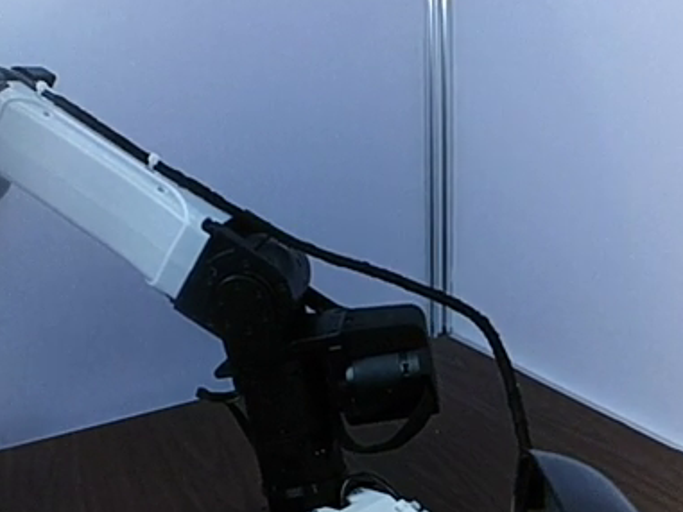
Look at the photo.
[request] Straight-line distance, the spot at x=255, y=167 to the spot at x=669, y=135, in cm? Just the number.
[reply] 51.9
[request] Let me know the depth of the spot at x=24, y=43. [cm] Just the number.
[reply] 63.7
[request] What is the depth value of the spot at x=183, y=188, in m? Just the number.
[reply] 0.361
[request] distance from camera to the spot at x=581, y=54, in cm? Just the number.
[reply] 66.4
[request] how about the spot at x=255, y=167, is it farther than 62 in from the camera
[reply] no
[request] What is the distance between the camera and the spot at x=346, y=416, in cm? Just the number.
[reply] 35.6
